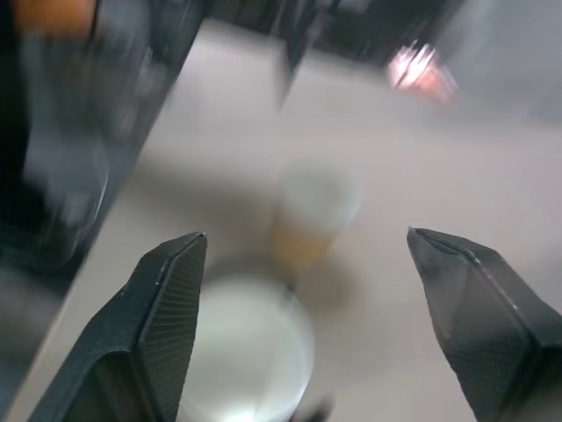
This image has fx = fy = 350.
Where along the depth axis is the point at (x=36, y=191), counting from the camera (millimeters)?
About 956 mm.
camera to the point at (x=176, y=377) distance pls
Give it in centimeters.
About 7.4 cm.
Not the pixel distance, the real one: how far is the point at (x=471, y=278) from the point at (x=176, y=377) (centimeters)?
About 6.6 cm.
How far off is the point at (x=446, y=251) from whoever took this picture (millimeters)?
About 81 mm.
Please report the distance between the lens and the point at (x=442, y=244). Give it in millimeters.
About 84 mm.
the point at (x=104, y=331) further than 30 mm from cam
Yep.
